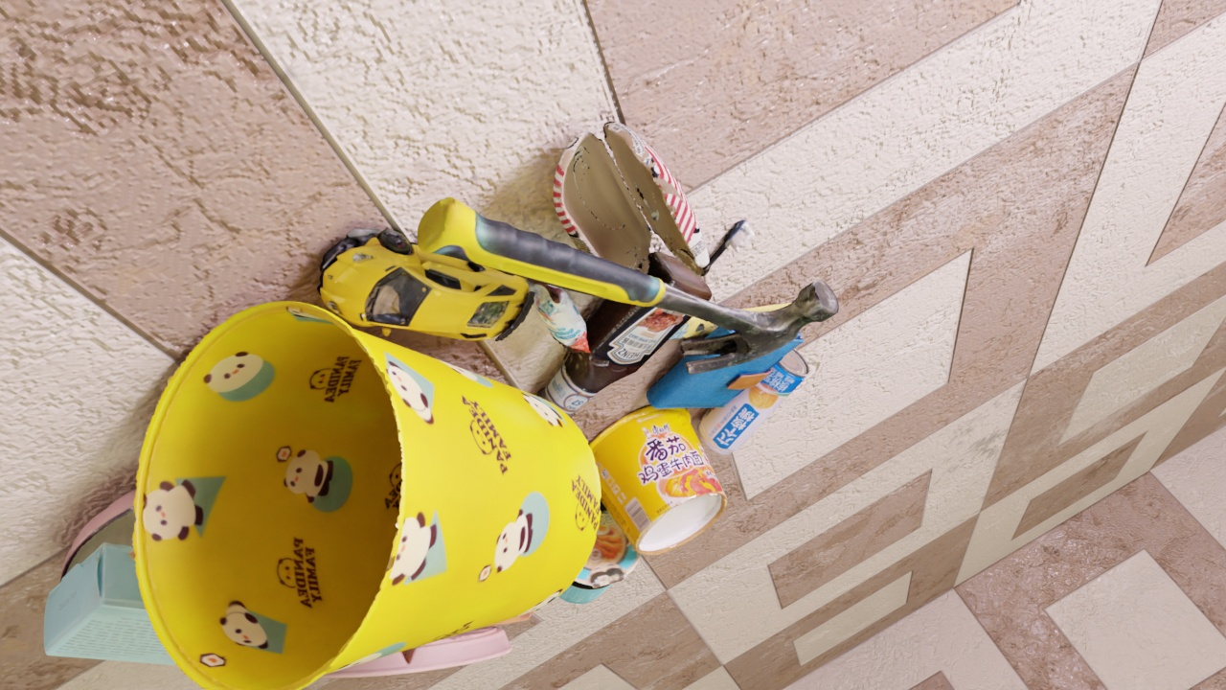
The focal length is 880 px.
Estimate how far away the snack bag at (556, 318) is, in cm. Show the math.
Edges: (541, 284), (581, 352)
True span across the view: about 6.1 cm
Span in pixels = sqrt((581 - 541)^2 + (352 - 284)^2) = 79 px
Distance from the camera = focal length * true span / span in pixels = 880 * 6.1 / 79 = 67.9 cm
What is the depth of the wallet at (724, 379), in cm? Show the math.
Edges: (646, 398), (802, 340)
True span across the view: about 16.3 cm
Span in pixels = sqrt((802 - 646)^2 + (398 - 340)^2) = 166 px
Distance from the camera = focal length * true span / span in pixels = 880 * 16.3 / 166 = 86.4 cm
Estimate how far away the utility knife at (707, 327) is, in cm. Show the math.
Edges: (685, 323), (787, 305)
True span across the view: about 10.1 cm
Span in pixels = sqrt((787 - 685)^2 + (323 - 305)^2) = 104 px
Distance from the camera = focal length * true span / span in pixels = 880 * 10.1 / 104 = 85.5 cm
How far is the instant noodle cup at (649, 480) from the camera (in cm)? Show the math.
Edges: (625, 415), (681, 544)
True span across the view: about 14.8 cm
Span in pixels = sqrt((681 - 625)^2 + (544 - 415)^2) = 141 px
Distance from the camera = focal length * true span / span in pixels = 880 * 14.8 / 141 = 92.4 cm
